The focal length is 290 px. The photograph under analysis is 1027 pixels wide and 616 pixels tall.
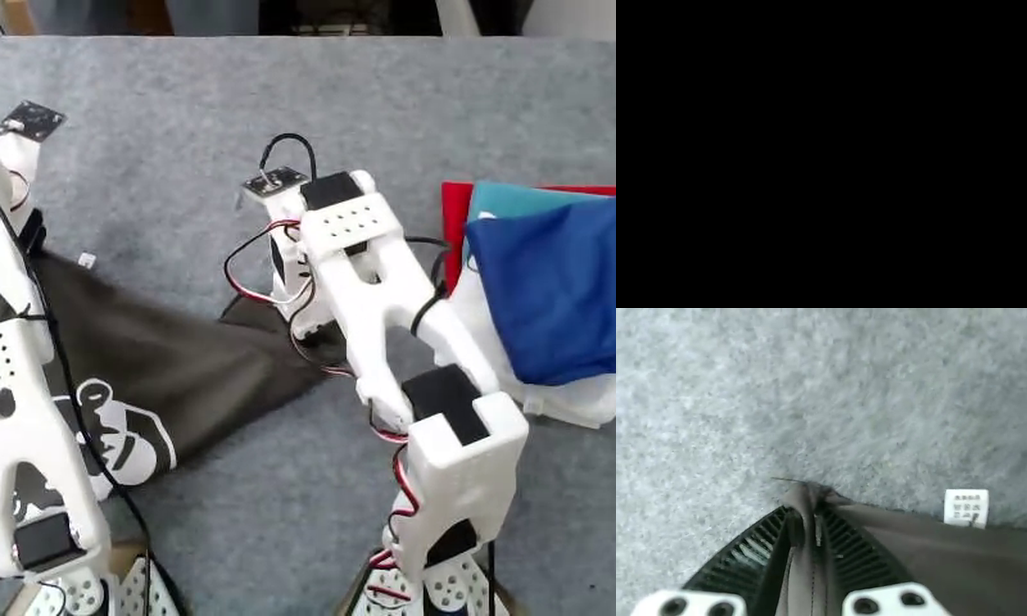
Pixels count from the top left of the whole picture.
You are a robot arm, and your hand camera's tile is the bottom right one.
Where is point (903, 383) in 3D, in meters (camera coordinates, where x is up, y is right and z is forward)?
(0.026, 0.031, 0.102)

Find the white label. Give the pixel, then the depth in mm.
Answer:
(966, 508), 115 mm

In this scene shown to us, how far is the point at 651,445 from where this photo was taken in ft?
0.387

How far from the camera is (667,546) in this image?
134 mm

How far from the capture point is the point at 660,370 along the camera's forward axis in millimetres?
107

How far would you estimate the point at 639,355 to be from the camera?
106mm

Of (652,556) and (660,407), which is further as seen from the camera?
(652,556)

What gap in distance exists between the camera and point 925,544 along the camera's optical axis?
11.4 cm

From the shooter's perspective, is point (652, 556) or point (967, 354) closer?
point (967, 354)

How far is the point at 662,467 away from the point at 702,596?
6.6 cm

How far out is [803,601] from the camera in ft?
0.411

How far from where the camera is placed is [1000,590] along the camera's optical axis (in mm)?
116

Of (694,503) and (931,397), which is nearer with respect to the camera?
(931,397)

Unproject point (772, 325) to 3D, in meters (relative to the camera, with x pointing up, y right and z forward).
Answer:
(0.045, -0.014, 0.099)

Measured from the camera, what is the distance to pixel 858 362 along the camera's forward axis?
10.1cm

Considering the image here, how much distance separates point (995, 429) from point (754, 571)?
95mm

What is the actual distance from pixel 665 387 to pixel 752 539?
6.5 cm
